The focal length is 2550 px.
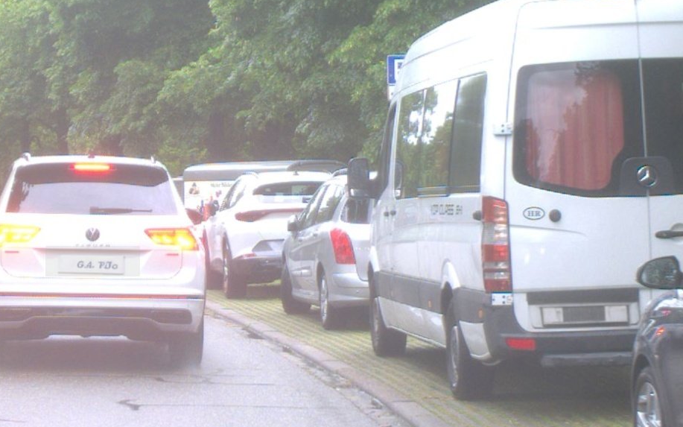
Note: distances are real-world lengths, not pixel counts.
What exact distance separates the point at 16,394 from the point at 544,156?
437 centimetres

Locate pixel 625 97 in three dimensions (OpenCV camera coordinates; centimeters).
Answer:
(170, -69, 1536)

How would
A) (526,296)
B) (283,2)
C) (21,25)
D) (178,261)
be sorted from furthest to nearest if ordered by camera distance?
(21,25), (283,2), (178,261), (526,296)

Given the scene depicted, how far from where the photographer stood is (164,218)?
18.8 meters

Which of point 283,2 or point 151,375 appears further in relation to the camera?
point 283,2

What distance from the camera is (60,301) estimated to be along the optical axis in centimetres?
1871

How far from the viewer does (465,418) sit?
1602 centimetres

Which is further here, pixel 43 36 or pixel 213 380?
pixel 43 36

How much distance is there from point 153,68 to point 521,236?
47.6 metres

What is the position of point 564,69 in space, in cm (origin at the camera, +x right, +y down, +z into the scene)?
(134, -86, 1537)

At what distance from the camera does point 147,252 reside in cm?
1882

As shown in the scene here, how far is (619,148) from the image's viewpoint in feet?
50.6

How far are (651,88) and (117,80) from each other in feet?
164

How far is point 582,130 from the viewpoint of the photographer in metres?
15.4

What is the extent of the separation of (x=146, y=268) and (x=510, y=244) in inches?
172

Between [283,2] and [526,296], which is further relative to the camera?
[283,2]

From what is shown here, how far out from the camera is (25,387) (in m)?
18.4

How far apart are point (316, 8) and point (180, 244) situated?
21.7 metres

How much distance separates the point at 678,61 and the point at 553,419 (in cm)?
229

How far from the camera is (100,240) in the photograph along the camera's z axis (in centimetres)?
1878

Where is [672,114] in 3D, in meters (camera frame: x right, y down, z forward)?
(1.97, -0.59, 15.28)

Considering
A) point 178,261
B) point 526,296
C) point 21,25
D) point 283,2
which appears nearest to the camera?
point 526,296

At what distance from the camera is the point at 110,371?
61.4 feet
